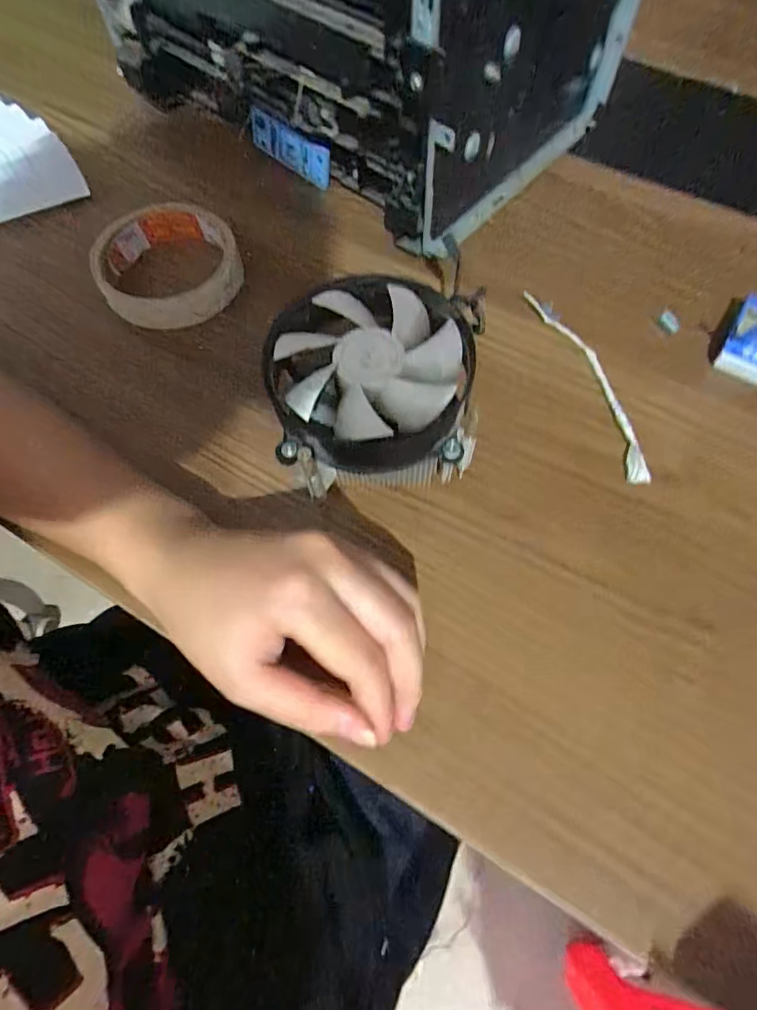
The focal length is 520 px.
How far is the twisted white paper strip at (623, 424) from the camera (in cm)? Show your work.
Edges: (531, 294), (639, 486)
Real size ≈ 12.7 cm
Apparent size = sqrt((639 - 531)^2 + (486 - 294)^2) = 220 px
Depth = focal length * real size / apparent size = 520 * 12.7 / 220 = 30.0 cm
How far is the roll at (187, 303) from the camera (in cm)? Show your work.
Edges: (88, 264), (243, 264)
Real size ≈ 9.9 cm
Apparent size = 243 - 88 = 155 px
Depth = focal length * real size / apparent size = 520 * 9.9 / 155 = 33.2 cm
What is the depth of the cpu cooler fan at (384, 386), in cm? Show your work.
Edges: (371, 274), (371, 482)
Real size ≈ 10.5 cm
Apparent size = 482 - 274 = 208 px
Depth = focal length * real size / apparent size = 520 * 10.5 / 208 = 26.2 cm
